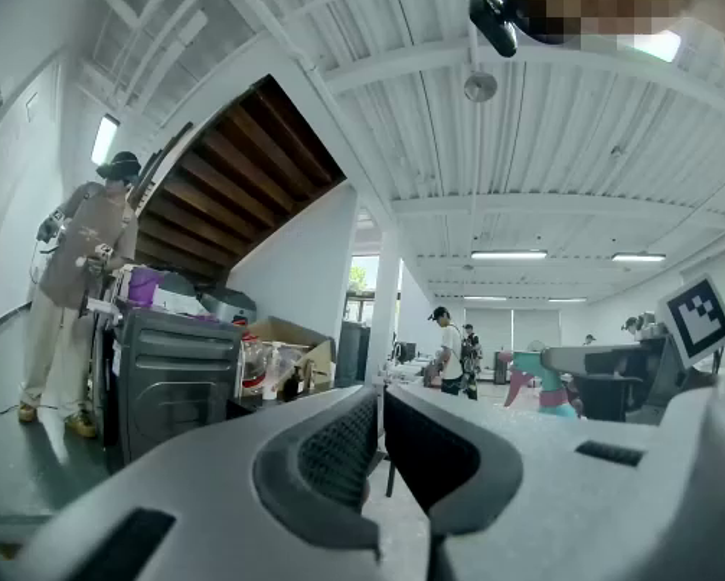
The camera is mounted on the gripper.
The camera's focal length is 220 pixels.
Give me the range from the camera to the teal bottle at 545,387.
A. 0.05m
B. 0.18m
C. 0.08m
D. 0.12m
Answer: B
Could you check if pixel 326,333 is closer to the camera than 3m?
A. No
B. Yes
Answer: B
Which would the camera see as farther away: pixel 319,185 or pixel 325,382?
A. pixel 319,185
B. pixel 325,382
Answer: A
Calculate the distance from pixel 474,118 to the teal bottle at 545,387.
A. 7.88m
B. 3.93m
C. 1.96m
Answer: C
